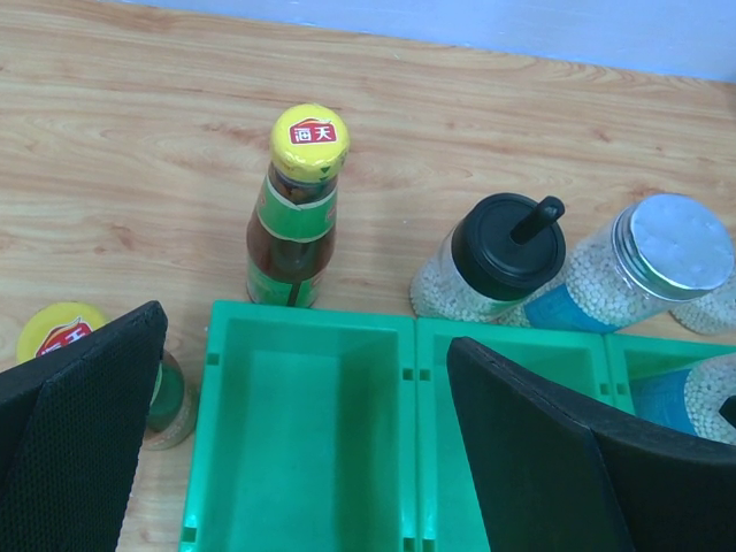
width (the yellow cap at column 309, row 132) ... 0.031 metres.
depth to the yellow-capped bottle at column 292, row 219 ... 0.237 metres.
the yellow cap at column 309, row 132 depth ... 0.203 metres.
